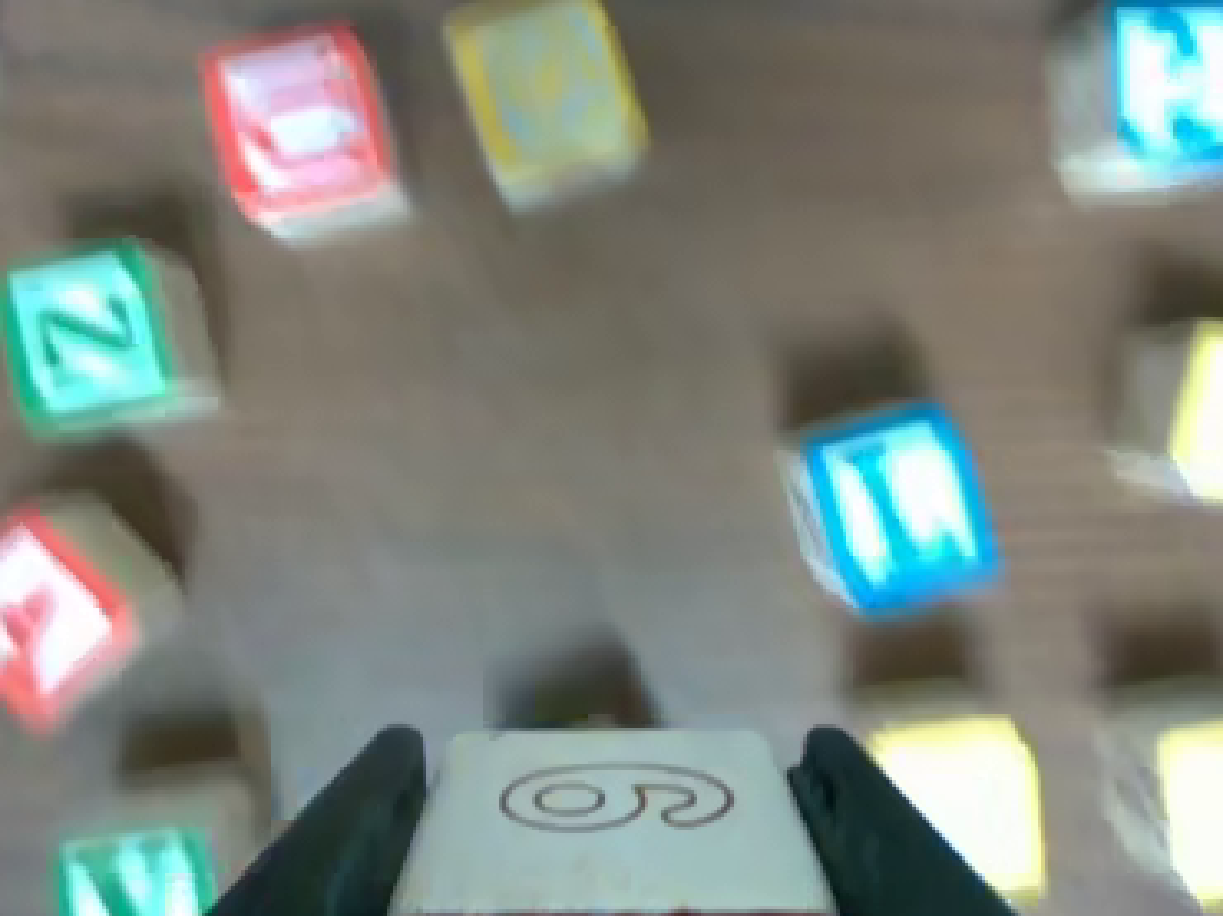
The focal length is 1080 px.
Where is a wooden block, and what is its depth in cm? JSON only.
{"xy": [613, 868], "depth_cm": 7.4}
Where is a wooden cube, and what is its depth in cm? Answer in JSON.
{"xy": [64, 596], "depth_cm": 20.3}
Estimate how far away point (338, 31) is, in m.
0.235
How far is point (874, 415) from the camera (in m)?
0.241
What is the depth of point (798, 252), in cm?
24.0
